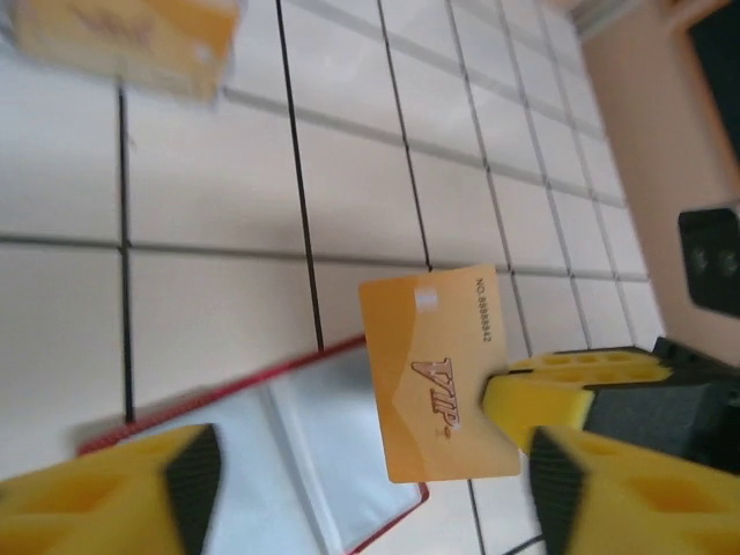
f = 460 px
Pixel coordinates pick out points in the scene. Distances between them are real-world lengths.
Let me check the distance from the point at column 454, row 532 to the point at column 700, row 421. 7.0 in
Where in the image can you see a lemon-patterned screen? I don't see any lemon-patterned screen in this image.
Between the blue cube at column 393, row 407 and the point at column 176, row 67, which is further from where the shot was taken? I can't spot any blue cube.
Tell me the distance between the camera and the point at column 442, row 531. 10.7 in
